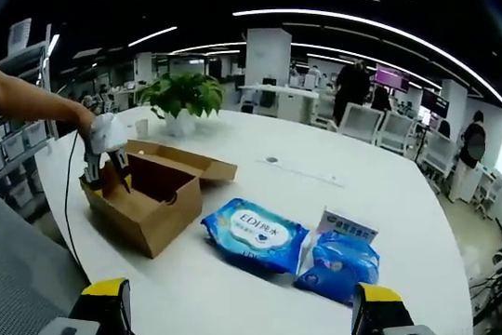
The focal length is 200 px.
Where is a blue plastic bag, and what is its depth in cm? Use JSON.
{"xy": [243, 228], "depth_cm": 33.7}
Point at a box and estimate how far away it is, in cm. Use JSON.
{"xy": [168, 204], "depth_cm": 31.4}
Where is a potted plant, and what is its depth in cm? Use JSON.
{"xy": [189, 95], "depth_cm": 71.4}
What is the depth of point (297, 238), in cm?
31.7
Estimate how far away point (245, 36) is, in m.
4.480
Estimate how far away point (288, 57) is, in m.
4.591
